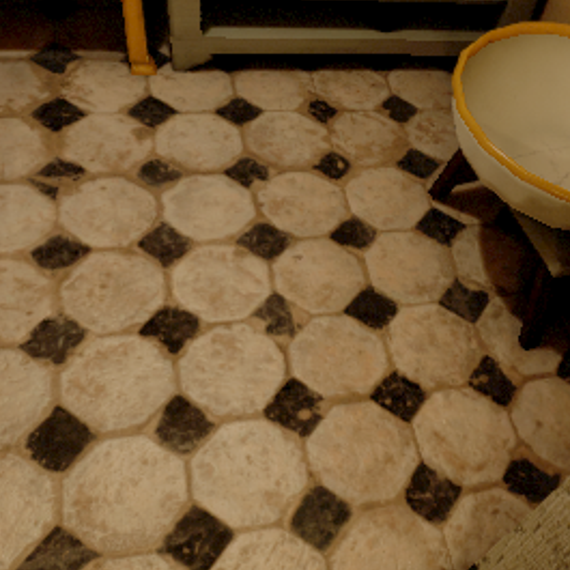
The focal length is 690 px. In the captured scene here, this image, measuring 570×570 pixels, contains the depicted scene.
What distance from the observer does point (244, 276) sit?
198cm

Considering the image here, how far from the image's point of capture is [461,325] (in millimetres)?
1927

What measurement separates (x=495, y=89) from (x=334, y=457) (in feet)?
3.54

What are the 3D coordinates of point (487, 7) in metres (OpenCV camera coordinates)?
(0.78, -1.05, 2.62)

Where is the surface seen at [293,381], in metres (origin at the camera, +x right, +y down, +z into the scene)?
(0.03, 0.26, 1.79)

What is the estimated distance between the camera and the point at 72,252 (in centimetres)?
199

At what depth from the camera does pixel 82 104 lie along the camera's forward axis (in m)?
2.35

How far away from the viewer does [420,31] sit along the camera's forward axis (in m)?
2.54

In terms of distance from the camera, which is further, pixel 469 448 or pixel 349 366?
pixel 349 366

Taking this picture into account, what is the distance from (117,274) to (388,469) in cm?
90

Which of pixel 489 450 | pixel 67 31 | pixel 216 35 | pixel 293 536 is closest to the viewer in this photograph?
pixel 293 536

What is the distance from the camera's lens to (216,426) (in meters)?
1.70

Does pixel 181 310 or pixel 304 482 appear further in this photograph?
pixel 181 310

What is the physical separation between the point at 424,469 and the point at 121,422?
74 centimetres

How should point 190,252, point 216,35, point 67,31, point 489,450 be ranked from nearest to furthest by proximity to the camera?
point 489,450 < point 190,252 < point 216,35 < point 67,31

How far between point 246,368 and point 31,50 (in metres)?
1.41

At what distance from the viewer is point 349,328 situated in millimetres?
1900

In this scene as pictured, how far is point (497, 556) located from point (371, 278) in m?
0.92

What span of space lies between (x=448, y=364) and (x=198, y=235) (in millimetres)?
809

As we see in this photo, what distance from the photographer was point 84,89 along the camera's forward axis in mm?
2397

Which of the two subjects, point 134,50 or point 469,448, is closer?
point 469,448

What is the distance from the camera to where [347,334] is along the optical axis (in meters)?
1.89

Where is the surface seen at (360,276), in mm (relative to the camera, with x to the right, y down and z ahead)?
(229, -21, 2010)
